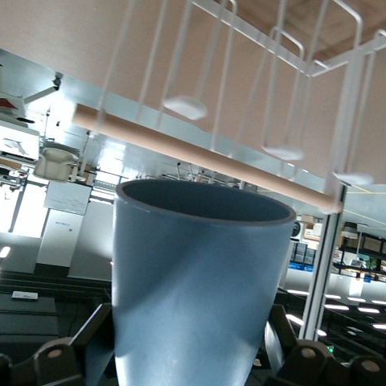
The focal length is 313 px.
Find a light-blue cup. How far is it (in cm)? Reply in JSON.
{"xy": [194, 290], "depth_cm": 10.3}
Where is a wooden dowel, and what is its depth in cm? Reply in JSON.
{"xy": [194, 157], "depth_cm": 22.1}
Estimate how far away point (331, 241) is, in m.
0.938
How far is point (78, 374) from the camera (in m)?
0.092
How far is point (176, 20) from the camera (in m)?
0.341
